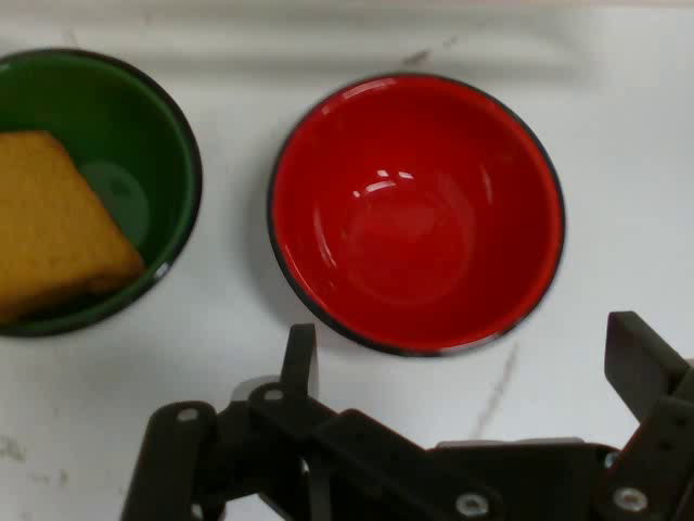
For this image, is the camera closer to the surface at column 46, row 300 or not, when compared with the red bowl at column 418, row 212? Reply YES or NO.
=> YES.
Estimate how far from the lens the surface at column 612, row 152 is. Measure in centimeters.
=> Around 40.6 cm.
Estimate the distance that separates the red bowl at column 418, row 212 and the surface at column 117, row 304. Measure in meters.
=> Around 0.169 m.
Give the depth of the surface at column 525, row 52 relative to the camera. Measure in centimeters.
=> Around 42.0 cm.
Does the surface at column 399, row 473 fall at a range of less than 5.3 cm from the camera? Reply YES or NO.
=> NO.
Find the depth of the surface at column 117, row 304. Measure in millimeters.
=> Around 311 mm.
